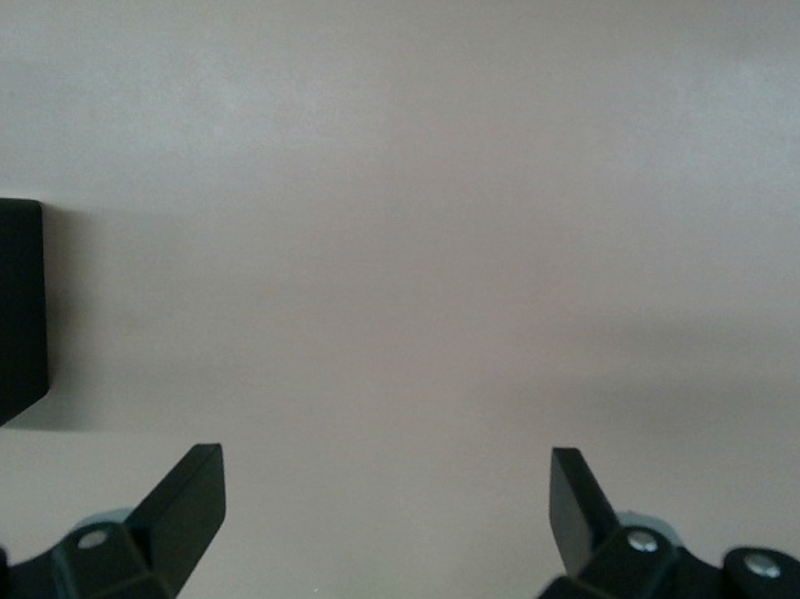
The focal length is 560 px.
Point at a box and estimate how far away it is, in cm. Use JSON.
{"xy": [2, 315], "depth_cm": 52.5}
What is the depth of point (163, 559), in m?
0.12
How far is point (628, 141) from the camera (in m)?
0.57
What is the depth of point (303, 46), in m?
0.57
